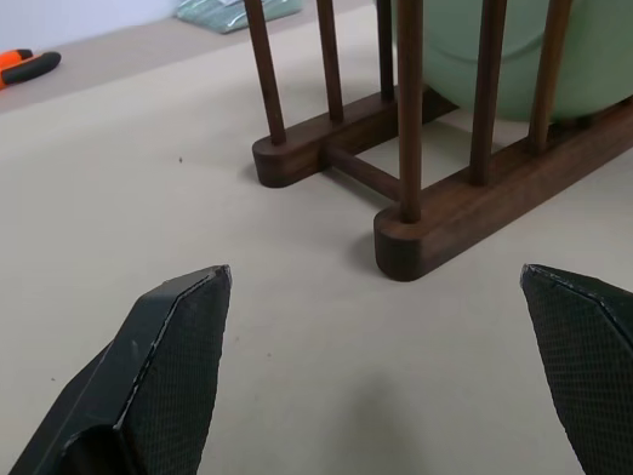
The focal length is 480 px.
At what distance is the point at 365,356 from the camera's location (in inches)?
5.88

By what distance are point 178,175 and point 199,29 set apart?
0.328m

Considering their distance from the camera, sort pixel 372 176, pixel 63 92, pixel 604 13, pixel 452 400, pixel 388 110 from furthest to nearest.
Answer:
pixel 63 92 → pixel 388 110 → pixel 372 176 → pixel 604 13 → pixel 452 400

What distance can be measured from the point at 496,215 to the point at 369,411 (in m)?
0.097

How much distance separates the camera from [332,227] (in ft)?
0.681

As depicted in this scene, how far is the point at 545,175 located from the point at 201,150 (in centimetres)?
18.4

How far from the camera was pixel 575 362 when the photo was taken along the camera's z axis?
81 millimetres

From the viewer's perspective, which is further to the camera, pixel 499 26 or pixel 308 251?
pixel 308 251

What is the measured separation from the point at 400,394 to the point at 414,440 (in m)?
0.015

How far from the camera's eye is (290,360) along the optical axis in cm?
15.1

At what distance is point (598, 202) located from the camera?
7.86 inches

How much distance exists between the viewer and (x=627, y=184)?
0.207 m

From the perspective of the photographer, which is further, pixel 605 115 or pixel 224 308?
pixel 605 115

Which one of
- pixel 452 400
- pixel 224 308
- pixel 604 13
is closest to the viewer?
pixel 224 308

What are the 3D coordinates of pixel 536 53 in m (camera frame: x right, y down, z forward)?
(0.087, -0.073, 0.186)

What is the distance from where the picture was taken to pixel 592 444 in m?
0.075

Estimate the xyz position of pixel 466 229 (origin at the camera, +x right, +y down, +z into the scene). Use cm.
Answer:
(5.7, -0.3, 18.0)

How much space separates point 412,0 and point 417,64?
1.8 centimetres

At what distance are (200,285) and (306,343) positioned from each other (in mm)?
75

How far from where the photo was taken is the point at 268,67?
215mm

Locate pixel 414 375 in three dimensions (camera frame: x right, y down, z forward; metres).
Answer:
(0.029, 0.041, 0.141)

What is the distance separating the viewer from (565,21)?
0.168m

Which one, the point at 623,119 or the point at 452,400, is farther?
the point at 623,119
